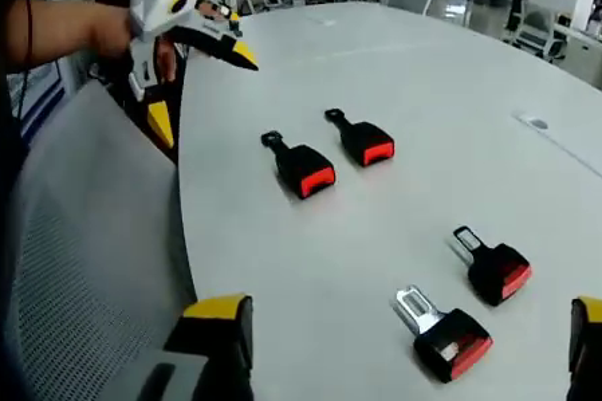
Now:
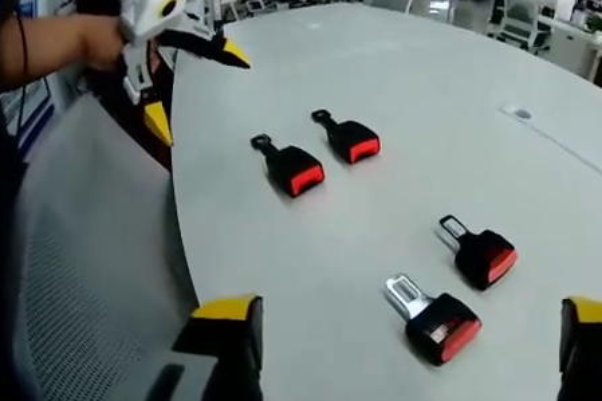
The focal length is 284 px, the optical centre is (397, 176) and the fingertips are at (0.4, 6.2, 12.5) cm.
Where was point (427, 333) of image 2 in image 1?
[436, 350]
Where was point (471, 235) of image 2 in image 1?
[486, 248]
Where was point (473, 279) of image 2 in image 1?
[486, 294]
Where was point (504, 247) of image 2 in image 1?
[520, 262]
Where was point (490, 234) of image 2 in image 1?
[505, 248]
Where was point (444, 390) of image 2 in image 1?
out of view
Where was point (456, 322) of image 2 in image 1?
[467, 340]
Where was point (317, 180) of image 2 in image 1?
[327, 182]
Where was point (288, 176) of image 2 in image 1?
[299, 176]
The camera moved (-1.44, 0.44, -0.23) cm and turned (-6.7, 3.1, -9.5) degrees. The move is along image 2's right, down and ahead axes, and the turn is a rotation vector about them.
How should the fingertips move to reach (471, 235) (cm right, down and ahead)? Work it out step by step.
Same point in image 1: (486, 248)
Lens distortion: too large to triangulate
Depth ≈ 28.1 cm
Right of the camera ≈ 7.6 cm
Down from the camera ≈ 6.1 cm
From the fingertips = (right, down, depth) - fingertips = (7.6, 6.1, 28.1) - (0.4, 6.2, 12.5) = (7.2, -0.1, 15.6) cm
Between the fingers? no
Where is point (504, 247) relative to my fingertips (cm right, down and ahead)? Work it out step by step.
Same point in image 1: (520, 262)
Lens distortion: too large to triangulate
Depth ≈ 25.4 cm
Right of the camera ≈ 10.4 cm
Down from the camera ≈ 6.9 cm
From the fingertips = (right, down, depth) - fingertips = (10.4, 6.9, 25.4) - (0.4, 6.2, 12.5) = (10.0, 0.7, 12.9) cm
Between the fingers? no
